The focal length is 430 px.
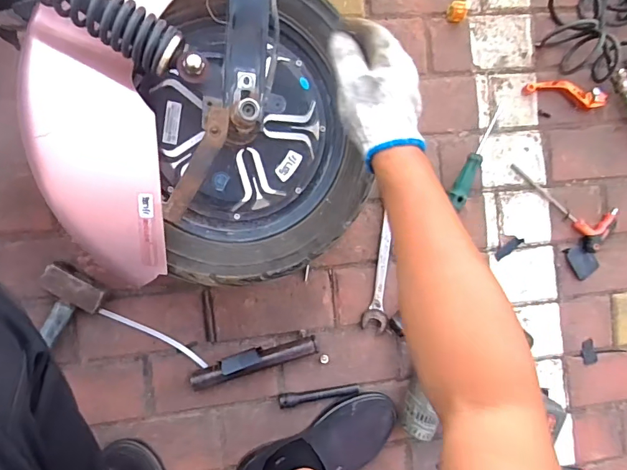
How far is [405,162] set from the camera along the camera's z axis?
0.391 m

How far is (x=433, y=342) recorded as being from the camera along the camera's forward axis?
35.9cm

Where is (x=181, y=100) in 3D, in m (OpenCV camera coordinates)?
(-0.145, -0.146, 0.465)

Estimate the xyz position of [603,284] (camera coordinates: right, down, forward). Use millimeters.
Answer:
(512, 87, 785)

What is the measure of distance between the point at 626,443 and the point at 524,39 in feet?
2.380

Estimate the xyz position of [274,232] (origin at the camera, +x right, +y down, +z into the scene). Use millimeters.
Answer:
(-49, -3, 529)

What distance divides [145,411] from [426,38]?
75.0cm

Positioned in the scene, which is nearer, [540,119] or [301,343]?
[301,343]

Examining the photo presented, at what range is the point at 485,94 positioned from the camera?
74.4 centimetres

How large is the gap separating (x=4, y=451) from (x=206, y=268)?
245mm

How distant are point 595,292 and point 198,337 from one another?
0.688m

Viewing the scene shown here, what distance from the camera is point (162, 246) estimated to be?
45.2 centimetres

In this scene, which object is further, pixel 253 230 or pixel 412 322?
pixel 253 230

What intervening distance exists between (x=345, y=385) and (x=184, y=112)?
0.485 meters

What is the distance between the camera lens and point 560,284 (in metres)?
0.768

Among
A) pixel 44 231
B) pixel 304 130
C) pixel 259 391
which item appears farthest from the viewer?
pixel 259 391

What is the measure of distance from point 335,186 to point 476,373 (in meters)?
0.284

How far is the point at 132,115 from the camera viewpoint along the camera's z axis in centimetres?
40.9

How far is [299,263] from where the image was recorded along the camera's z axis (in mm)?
535

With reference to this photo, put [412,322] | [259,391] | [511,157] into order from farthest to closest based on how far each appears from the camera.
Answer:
[511,157]
[259,391]
[412,322]

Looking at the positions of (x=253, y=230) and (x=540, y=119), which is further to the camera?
(x=540, y=119)

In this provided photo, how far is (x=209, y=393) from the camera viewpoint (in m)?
0.667

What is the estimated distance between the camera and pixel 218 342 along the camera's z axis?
2.179 feet
